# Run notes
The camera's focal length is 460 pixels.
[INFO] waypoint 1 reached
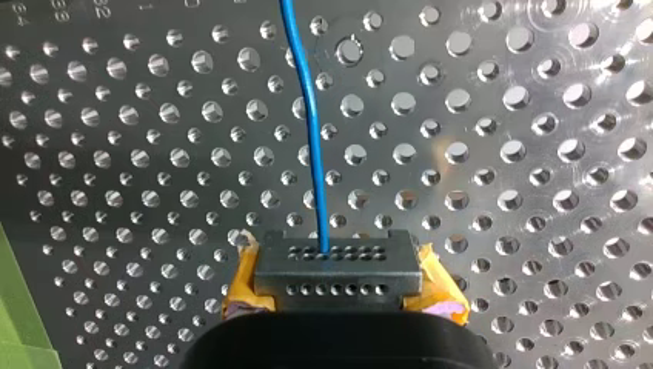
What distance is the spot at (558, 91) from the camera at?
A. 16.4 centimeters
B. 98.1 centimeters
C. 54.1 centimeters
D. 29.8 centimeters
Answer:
A. 16.4 centimeters
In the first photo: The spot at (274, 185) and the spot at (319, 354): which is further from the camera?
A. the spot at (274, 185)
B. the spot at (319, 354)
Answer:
A. the spot at (274, 185)
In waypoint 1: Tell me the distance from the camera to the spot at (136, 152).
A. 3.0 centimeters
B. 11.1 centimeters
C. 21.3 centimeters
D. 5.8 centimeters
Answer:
C. 21.3 centimeters
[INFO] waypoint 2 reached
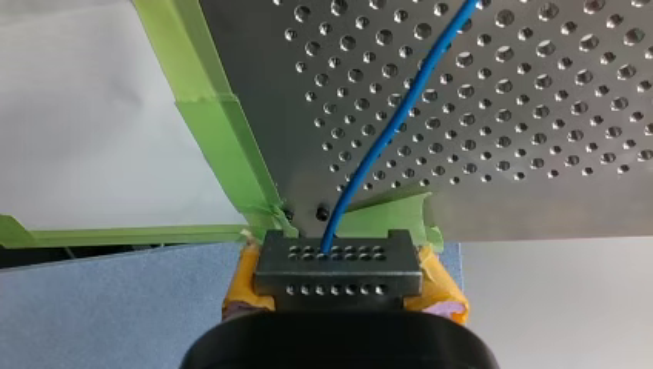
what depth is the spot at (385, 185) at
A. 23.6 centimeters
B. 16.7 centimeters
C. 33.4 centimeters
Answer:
C. 33.4 centimeters
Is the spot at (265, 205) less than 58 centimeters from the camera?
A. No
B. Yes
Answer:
B. Yes
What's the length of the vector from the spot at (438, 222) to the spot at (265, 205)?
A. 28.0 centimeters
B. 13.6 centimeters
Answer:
B. 13.6 centimeters
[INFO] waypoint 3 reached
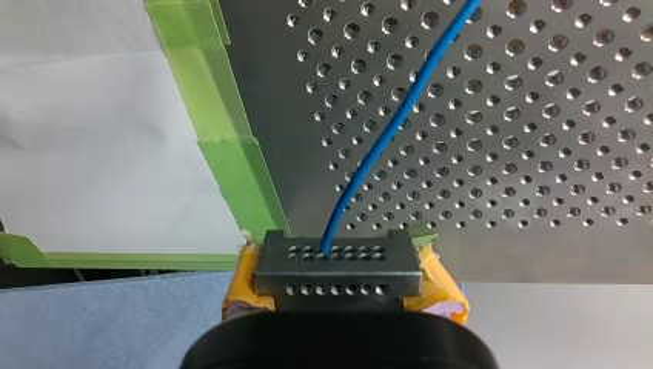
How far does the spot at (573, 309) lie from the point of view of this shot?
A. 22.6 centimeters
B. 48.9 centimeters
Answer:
B. 48.9 centimeters
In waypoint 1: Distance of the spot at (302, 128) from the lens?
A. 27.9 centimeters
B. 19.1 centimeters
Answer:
B. 19.1 centimeters
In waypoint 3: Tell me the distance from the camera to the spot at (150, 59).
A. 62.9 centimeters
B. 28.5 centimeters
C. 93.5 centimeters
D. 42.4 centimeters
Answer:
B. 28.5 centimeters
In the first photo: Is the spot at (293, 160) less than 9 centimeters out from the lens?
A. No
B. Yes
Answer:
A. No
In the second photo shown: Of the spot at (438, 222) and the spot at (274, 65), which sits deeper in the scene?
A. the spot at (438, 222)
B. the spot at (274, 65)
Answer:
A. the spot at (438, 222)
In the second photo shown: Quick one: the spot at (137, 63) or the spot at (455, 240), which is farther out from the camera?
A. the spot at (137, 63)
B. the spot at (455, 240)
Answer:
B. the spot at (455, 240)
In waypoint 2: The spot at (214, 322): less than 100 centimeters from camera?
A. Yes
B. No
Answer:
A. Yes
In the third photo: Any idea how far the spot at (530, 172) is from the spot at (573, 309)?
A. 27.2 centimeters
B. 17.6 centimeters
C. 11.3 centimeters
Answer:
A. 27.2 centimeters
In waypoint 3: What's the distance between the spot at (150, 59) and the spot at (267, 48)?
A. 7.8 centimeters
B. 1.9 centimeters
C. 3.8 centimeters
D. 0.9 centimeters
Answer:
A. 7.8 centimeters
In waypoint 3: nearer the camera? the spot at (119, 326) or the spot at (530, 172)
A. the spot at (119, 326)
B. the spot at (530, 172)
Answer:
B. the spot at (530, 172)
